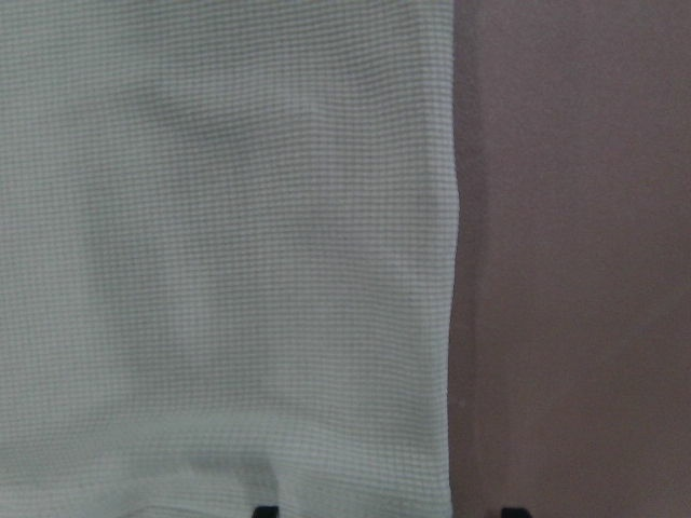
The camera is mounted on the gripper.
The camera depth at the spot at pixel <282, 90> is 14.7 centimetres.
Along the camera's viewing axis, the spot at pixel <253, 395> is 15.5 centimetres out.
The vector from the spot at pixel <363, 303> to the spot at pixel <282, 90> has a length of 6.7 centimetres.
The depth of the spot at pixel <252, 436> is 15.2 centimetres.
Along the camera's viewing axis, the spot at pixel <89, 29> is 15.2 centimetres out.
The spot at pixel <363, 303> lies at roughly 14.9 centimetres from the camera.
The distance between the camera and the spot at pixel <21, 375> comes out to 16.1 centimetres.
